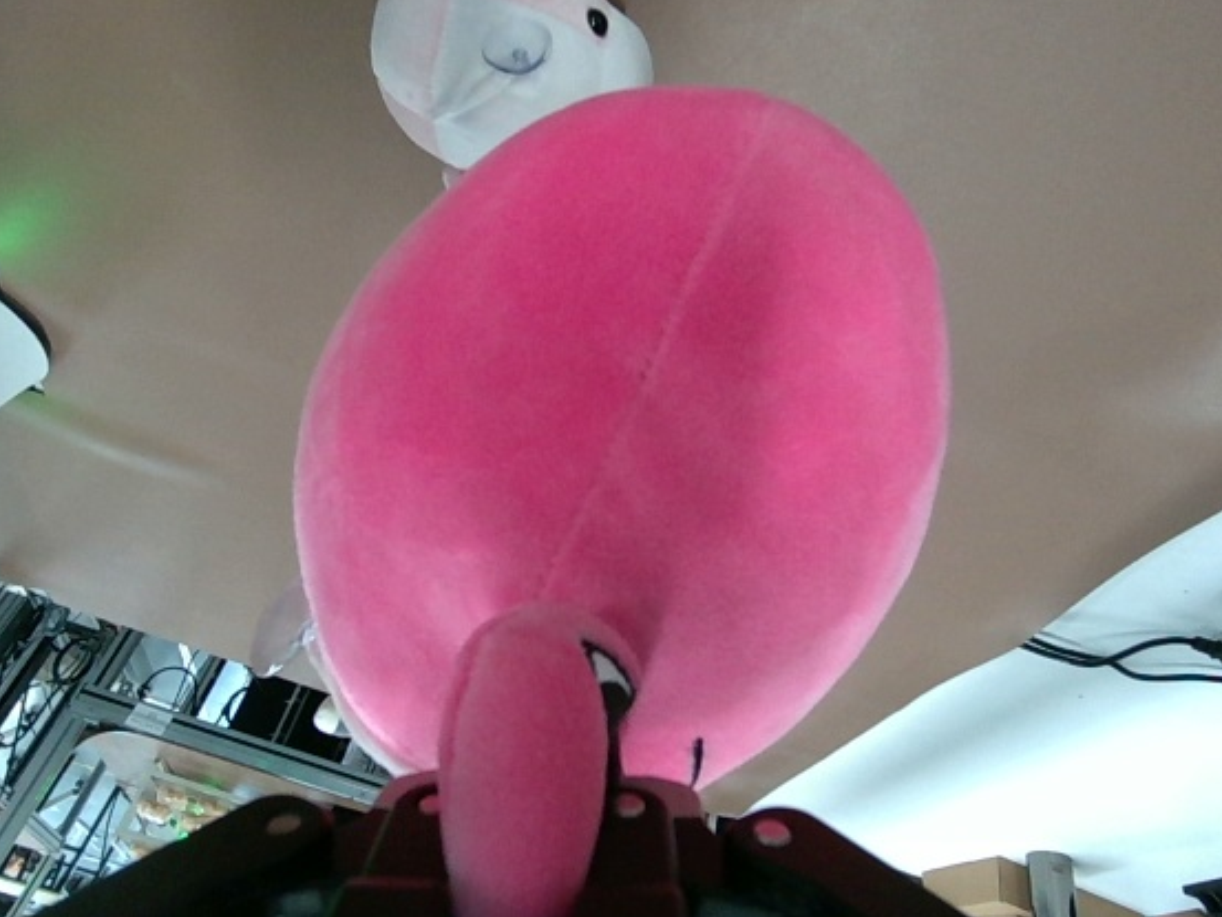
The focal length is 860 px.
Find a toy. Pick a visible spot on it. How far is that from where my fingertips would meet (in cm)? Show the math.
Where the fingertips would meet: pixel (554, 779), depth ≈ 16.4 cm
Toy: pixel (496, 32), depth ≈ 31.8 cm
Forward = object depth − fingertip depth = 31.8 − 16.4 = 15.4 cm
Right of the fingertips ≈ -3.1 cm
Down from the fingertips ≈ -22.0 cm
Total distance = √(forward² + right² + down²) = √(15.4² + (-3.1)² + (-22.0)²) = 27.0 cm
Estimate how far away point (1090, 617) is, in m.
0.785
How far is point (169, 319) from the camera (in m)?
0.723
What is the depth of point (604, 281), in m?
0.147
